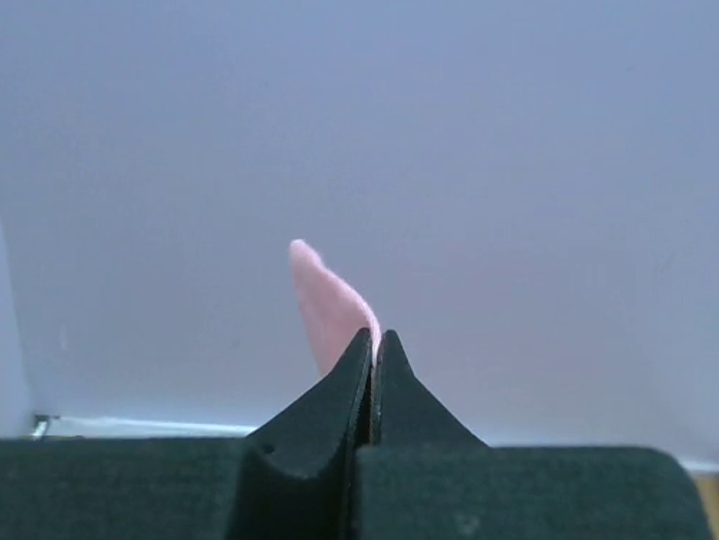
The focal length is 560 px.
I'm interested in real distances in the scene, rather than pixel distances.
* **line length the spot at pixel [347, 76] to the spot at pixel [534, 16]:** 15.7 centimeters.
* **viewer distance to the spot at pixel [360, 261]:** 56.1 centimeters.
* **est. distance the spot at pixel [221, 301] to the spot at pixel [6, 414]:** 23.7 centimeters.
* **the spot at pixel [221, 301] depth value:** 58.3 centimeters.
